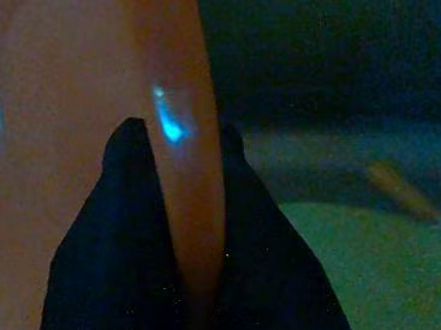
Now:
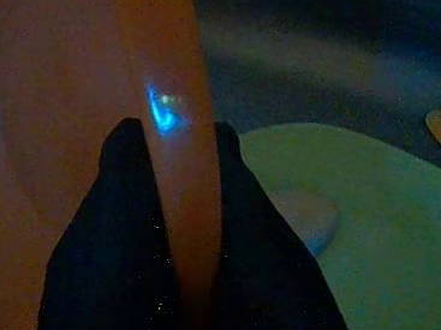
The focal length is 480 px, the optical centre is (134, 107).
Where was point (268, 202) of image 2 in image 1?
on the gripper
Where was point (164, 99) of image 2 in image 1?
moved
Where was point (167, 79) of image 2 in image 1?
moved
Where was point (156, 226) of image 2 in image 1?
on the gripper
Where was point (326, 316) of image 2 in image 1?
on the gripper
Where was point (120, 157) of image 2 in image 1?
on the gripper
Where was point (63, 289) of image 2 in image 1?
on the gripper
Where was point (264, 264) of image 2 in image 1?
on the gripper
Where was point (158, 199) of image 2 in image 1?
on the gripper
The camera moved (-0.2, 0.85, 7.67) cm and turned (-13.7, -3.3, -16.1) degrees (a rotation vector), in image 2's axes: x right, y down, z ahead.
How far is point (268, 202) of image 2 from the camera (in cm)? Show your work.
Match in image 1: it moves with the camera, so can't triangulate
Depth ≈ 6.7 cm
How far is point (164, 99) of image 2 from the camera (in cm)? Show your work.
Match in image 1: it moved, so can't triangulate
Depth ≈ 6.4 cm
